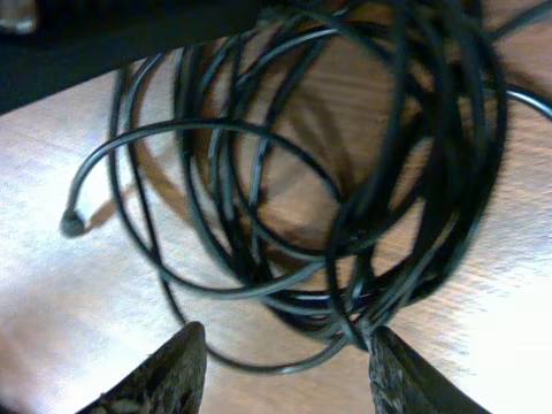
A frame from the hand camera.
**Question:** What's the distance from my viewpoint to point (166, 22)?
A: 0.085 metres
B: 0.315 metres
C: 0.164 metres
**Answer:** A

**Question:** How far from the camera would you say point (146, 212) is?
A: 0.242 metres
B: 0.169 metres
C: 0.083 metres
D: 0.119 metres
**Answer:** B

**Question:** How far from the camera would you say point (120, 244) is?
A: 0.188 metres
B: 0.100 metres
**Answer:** A

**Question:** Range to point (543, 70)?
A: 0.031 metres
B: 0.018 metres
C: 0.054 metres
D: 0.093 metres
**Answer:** D

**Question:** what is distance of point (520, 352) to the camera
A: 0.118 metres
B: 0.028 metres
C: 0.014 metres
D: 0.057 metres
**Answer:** A

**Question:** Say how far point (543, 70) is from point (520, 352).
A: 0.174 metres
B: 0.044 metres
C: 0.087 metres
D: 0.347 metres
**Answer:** C

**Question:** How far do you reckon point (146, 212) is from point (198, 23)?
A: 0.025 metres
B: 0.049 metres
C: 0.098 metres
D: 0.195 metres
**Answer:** C

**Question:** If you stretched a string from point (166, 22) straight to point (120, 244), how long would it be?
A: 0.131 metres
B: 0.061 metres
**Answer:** A

